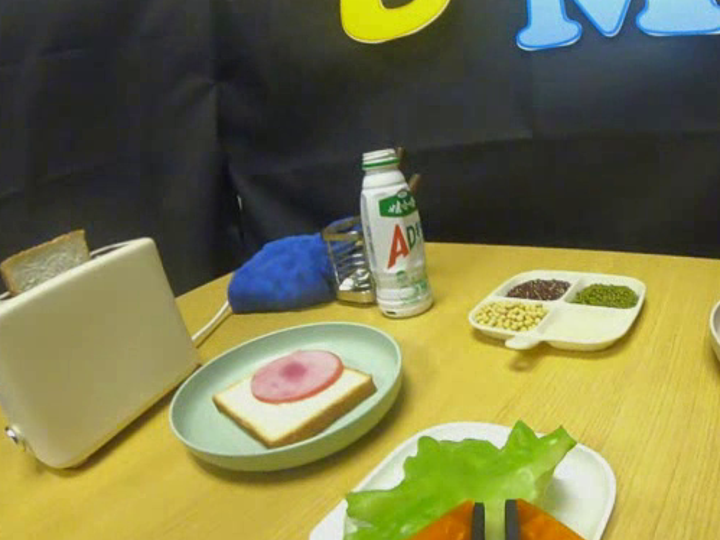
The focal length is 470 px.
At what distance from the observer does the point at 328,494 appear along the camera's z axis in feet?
0.889

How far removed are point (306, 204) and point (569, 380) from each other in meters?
0.877

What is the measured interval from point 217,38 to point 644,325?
52.02 inches

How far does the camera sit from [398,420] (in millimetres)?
339

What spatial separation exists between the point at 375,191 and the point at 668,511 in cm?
42.5

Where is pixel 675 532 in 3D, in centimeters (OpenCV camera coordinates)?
(14.9, 15.1, 16.1)

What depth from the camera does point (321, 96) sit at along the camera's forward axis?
98.2 cm

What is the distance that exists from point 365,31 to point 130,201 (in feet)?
2.348

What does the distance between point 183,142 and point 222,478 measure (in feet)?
3.630

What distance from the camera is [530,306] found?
0.446 meters

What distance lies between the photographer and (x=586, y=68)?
23.85 inches

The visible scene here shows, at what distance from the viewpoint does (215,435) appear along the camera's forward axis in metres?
0.354

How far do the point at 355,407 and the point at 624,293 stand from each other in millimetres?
295

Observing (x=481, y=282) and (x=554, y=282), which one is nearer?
(x=554, y=282)

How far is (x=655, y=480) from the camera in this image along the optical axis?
0.203 m

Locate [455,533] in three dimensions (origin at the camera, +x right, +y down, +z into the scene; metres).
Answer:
(0.022, 0.082, 0.109)

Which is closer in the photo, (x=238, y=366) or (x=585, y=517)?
(x=585, y=517)

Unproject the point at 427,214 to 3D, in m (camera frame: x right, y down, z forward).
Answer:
(0.126, -0.122, 0.893)

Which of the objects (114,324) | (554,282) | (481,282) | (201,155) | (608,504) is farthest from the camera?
(201,155)

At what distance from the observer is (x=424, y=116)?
2.722ft

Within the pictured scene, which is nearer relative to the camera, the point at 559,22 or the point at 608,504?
the point at 608,504

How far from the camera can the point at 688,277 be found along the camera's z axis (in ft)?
1.505

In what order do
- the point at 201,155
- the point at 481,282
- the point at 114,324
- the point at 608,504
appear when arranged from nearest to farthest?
the point at 608,504
the point at 114,324
the point at 481,282
the point at 201,155
